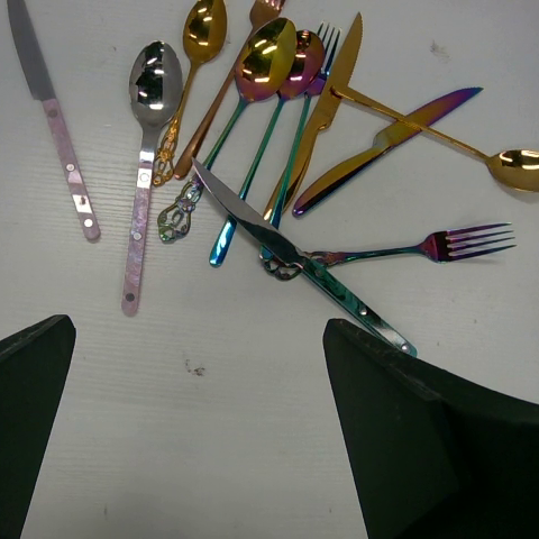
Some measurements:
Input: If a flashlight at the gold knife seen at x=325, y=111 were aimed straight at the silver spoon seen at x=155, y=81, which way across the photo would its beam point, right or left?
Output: left
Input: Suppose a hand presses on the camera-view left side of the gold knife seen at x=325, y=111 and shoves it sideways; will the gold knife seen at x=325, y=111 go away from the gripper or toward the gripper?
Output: away from the gripper
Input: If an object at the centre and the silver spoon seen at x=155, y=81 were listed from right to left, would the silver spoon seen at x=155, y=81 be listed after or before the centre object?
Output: after
